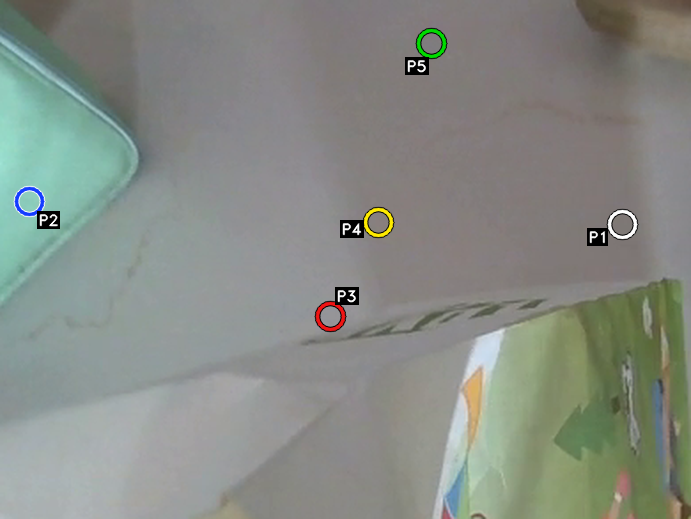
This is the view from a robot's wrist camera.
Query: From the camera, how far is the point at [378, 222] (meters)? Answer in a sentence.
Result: I'd say 0.446 meters.
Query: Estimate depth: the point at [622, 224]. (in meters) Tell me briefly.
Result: About 0.385 meters.
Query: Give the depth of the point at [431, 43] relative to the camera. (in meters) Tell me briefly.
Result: About 0.476 meters from the camera.
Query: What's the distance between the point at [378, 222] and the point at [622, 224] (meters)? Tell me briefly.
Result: Somewhere around 0.149 meters.
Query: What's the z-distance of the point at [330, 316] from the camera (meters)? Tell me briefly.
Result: Around 0.438 meters.
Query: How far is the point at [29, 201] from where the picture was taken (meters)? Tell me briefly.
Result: About 0.488 meters from the camera.
